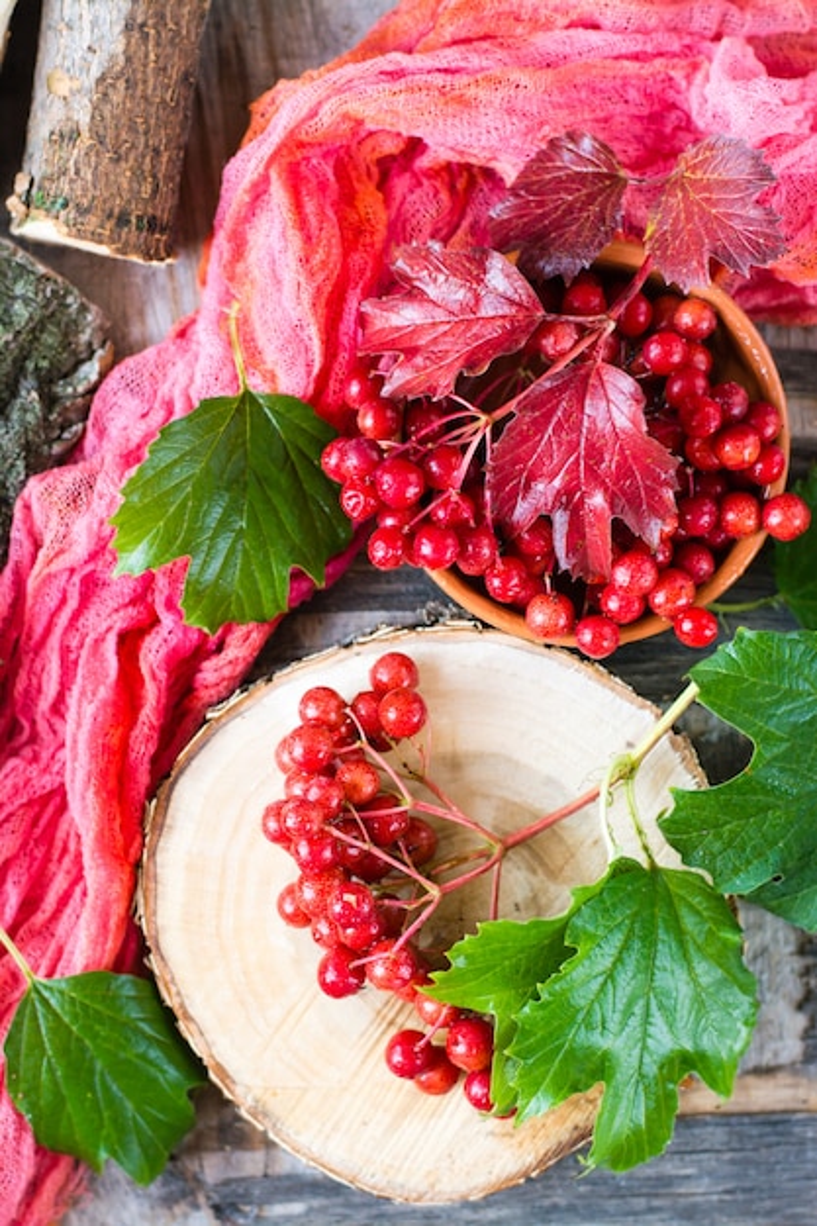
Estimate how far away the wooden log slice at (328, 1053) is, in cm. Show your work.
Endpoints: (404, 631), (404, 1203)
Actual span ≈ 13.3 cm
Apparent span = 1203 - 631 = 572 px
Focal length ≈ 2200 px
Distance from the camera = focal length × actual span / apparent span = 2200 × 13.3 / 572 = 51.2 cm
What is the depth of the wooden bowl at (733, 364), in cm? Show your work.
Endpoints: (720, 287), (533, 643)
Actual span ≈ 9.1 cm
Apparent span = √((720 - 533)² + (643 - 287)²) = 402 px
Distance from the camera = focal length × actual span / apparent span = 2200 × 9.1 / 402 = 49.8 cm
